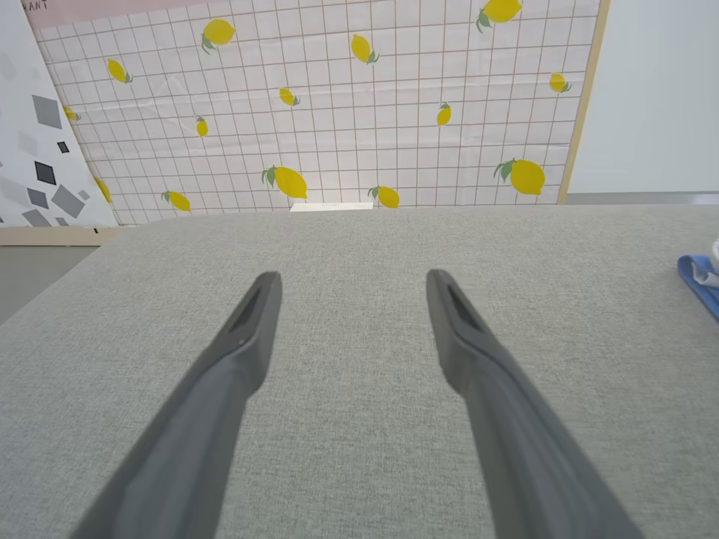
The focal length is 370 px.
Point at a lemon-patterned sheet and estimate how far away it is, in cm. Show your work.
Location: (255, 105)
Edges: (67, 116), (580, 91)
Size in pixels = √((580 - 67)² + (116 - 91)²) = 514 px
Actual size ≈ 127.0 cm
Depth = focal length × actual size / size in pixels = 370 × 127.0 / 514 = 91.4 cm
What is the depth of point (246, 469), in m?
0.19
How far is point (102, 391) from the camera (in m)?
0.24
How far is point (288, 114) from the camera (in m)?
0.88
